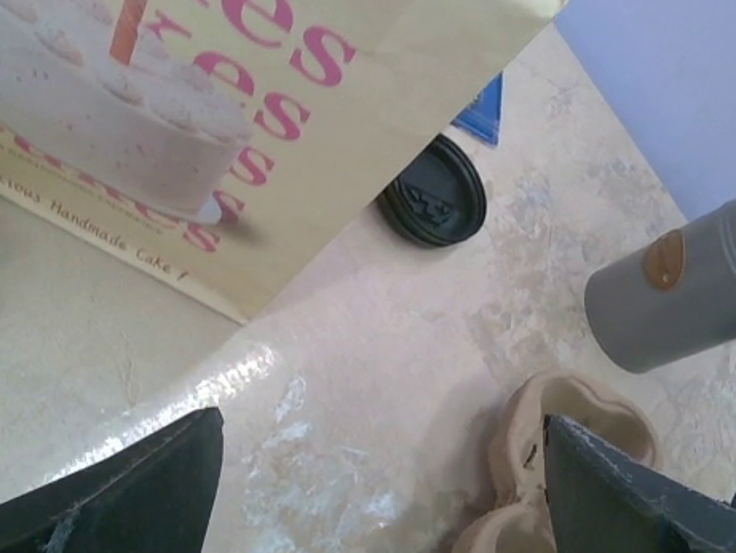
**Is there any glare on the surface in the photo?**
Yes, light is reflecting brightly off part of the surface toward the lower left.

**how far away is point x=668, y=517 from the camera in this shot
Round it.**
8 centimetres

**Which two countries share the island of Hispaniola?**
Haiti and the Dominican Republic share the island of Hispaniola.

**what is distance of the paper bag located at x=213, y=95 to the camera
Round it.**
24 centimetres

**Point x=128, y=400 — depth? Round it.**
33 centimetres

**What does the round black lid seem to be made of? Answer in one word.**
Plastic

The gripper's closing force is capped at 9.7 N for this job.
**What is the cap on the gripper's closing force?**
9.7 N

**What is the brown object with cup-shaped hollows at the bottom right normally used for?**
Carrying takeaway drinks

